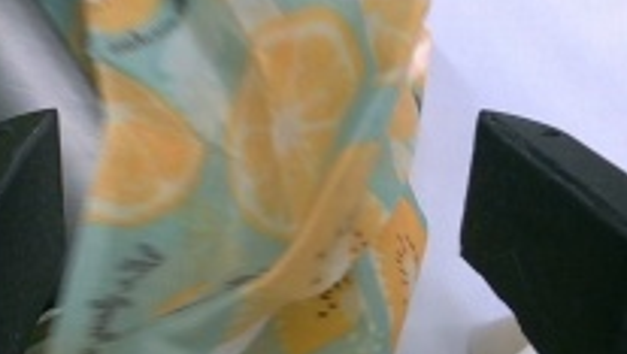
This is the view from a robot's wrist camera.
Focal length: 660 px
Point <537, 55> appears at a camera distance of 25.0 cm.
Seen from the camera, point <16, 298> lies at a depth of 7.9 cm.
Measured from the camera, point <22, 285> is 8.1 cm away.
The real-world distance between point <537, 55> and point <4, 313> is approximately 21.9 cm.
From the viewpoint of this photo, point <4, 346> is 7.4 cm away.
